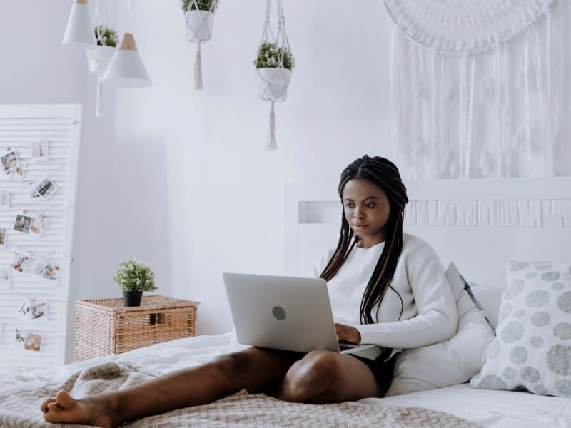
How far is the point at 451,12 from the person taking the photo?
242 centimetres

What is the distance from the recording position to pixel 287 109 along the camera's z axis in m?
2.93

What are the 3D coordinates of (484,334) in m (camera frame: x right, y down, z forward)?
(0.54, 0.32, 1.83)

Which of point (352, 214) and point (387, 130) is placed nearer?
point (352, 214)

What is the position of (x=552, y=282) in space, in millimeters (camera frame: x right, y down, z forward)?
(686, 177, 1754)

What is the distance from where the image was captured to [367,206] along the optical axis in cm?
200

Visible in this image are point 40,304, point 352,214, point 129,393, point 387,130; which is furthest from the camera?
point 40,304

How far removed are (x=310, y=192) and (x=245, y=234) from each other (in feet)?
1.59

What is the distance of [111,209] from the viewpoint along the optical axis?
3.54 meters

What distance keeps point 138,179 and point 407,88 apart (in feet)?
5.09

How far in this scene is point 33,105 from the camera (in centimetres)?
317

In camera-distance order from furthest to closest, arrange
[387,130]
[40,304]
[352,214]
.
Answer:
[40,304] > [387,130] > [352,214]

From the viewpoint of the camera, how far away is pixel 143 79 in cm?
259

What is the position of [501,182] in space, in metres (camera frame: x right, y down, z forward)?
(0.71, -0.10, 2.25)

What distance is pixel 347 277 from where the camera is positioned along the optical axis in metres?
1.98

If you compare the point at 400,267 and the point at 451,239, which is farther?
the point at 451,239

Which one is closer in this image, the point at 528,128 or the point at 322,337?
the point at 322,337

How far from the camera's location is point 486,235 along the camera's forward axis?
7.37ft

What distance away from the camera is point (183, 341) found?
228 cm

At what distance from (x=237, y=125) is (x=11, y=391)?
5.95ft

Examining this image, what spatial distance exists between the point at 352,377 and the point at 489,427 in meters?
0.32

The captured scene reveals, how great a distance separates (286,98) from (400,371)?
4.74 ft

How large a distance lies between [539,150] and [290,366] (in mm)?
1140
